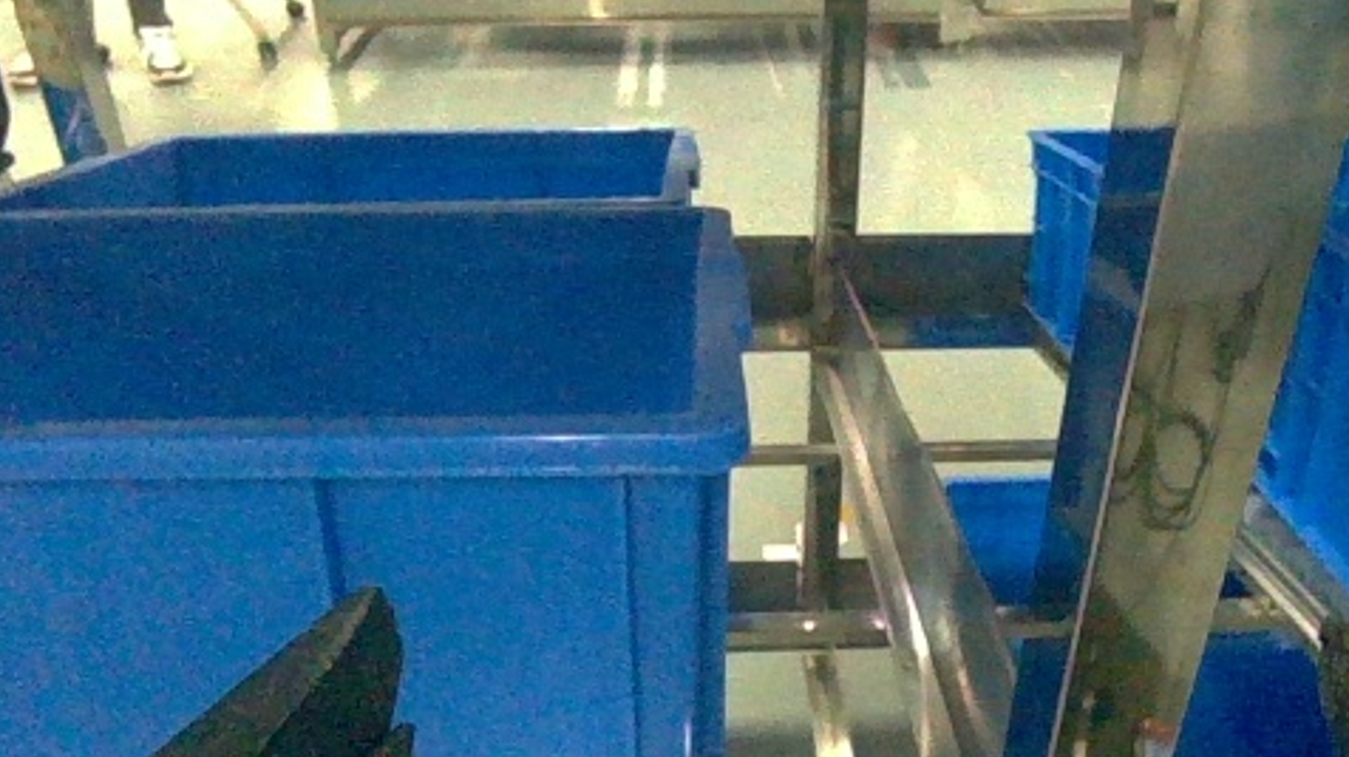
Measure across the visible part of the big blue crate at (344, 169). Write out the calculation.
Actual size ≈ 47.9 cm
Endpoints: (51, 174), (698, 165)
Size in the image = √((698 - 51)² + (174 - 165)²) = 647 px
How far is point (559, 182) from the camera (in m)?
1.003
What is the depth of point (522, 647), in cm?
40.3
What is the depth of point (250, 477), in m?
0.362
